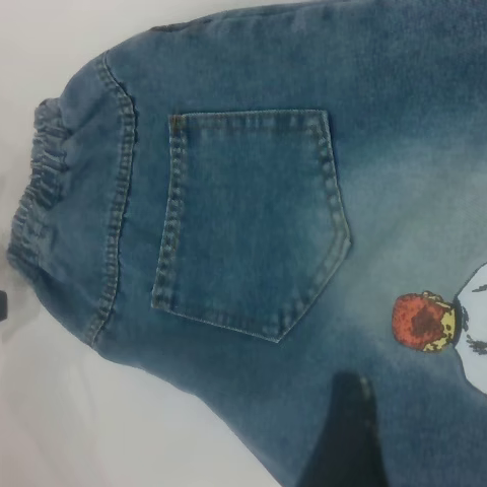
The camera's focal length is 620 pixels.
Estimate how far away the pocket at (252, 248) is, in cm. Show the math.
Physical span ≈ 12.2 cm
Opposite edges: (244, 332), (266, 111)
Apparent span = sqrt((266 - 244)^2 + (332 - 111)^2) = 222 px
Depth = focal length * physical span / apparent span = 620 * 12.2 / 222 = 34.1 cm
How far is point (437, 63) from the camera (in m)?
0.279
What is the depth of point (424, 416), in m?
0.272
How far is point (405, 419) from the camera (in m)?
0.276
